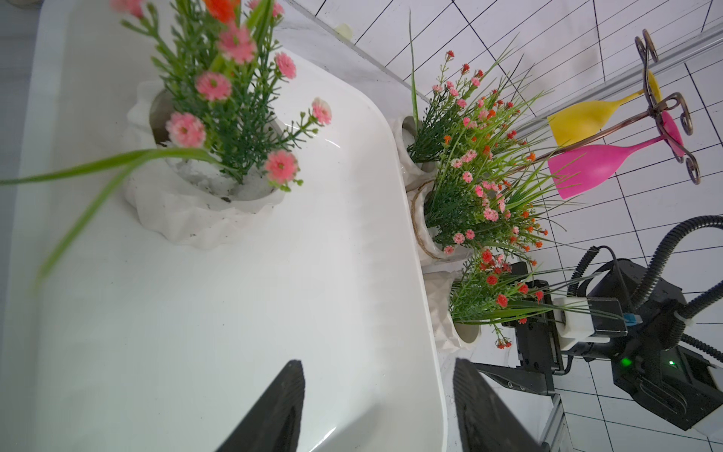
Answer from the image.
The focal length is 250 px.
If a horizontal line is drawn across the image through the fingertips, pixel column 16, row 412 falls below it.
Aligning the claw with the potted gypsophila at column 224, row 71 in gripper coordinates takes 51 mm to the left and 93 mm up.
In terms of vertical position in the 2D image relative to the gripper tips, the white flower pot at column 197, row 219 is further up.
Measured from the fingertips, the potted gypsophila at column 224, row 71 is 113 mm away.
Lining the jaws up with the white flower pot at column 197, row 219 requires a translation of 100 mm to the left and 27 mm up.
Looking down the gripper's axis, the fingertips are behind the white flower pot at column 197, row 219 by 67 mm.
